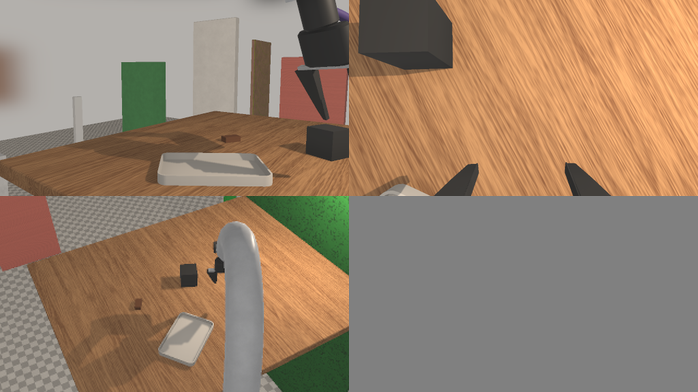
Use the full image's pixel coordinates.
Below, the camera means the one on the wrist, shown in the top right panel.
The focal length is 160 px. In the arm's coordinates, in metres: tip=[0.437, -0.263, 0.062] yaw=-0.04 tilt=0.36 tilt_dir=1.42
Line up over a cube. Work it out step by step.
Cube: pixel (406, 33)
Going straight down, the gripper lands at: (518, 138)
Gap right in the image ≈ -0.098 m
Gap up in the image ≈ 0.100 m
Image right, in the arm's axes = (cos(yaw), sin(yaw)) = (cos(-0.04), sin(-0.04)) = (0.999, -0.040)
Image up, in the arm's axes = (-sin(yaw), cos(yaw)) = (0.040, 0.999)
Move = gap right × image right + gap up × image up = -0.098 × (0.999, -0.040) + 0.100 × (0.040, 0.999) = (-0.094, 0.104) m
Target = tip + move = (0.437, -0.263) + (-0.094, 0.104) = (0.343, -0.159) m
Distance to move = √((-0.094)² + 0.104²) = 0.140 m
Lined up before moving (within 0.02 m)? 0.140 ≥ 0.02, so no
